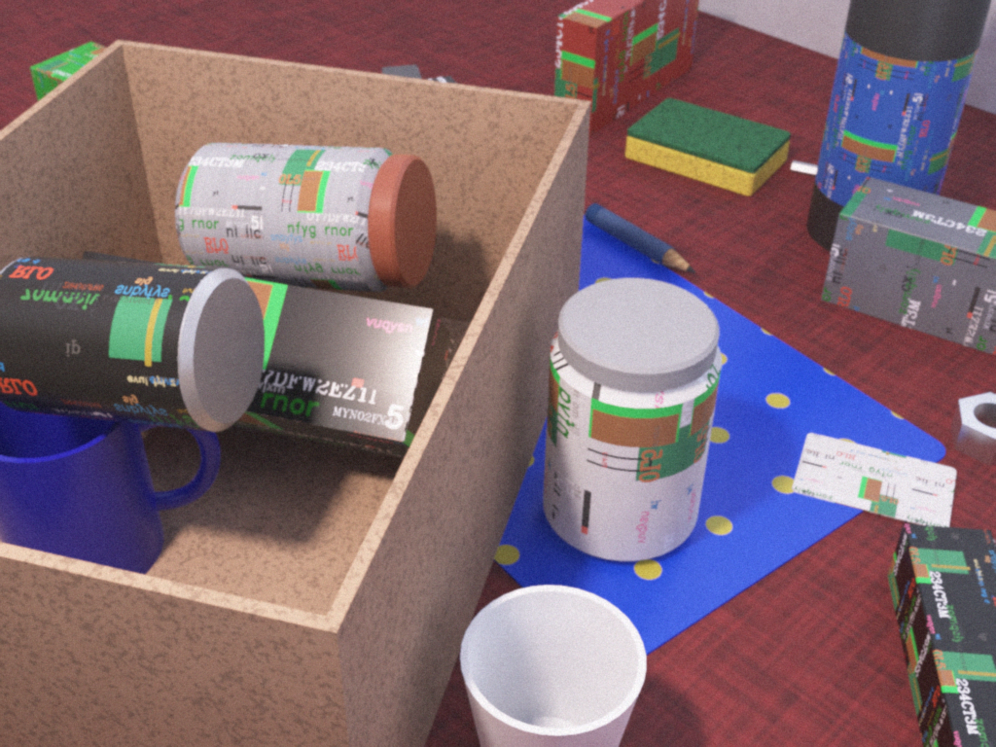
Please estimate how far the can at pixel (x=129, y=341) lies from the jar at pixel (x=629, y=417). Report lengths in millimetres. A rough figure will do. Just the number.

230

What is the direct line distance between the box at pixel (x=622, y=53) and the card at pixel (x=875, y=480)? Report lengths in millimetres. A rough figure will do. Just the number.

474

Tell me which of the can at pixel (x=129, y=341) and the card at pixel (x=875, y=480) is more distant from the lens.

card

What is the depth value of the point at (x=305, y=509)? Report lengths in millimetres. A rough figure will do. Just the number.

670

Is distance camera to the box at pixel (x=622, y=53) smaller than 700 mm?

no

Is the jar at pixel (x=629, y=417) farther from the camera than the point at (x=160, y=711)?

yes

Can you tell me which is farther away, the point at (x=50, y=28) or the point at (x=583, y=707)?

point at (x=50, y=28)

